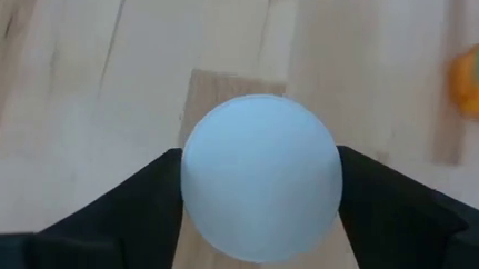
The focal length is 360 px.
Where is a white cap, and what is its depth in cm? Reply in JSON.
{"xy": [260, 170], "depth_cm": 9.5}
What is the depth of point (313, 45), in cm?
18.1
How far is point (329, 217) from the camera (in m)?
0.093
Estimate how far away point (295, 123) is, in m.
0.098
